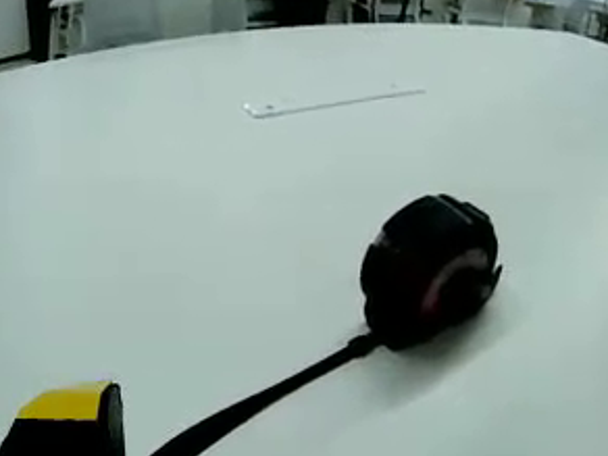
The camera is separated from the surface at <26, 103> by 65.6 cm.
Seen from the camera, the surface at <600, 290> lies at a depth of 29.9 cm.
Between the surface at <532, 273> and the surface at <207, 113>, the one lying at greater depth is the surface at <207, 113>.
Seen from the camera, the surface at <365, 107> lies at a depth of 62.8 cm.
The surface at <404, 192> has a depth from the camera of 42.8 cm.
The range from the camera to the surface at <367, 315> is 26.3 cm.
The real-world distance between the surface at <207, 113> and the surface at <26, 103> is approximately 37.8 cm.
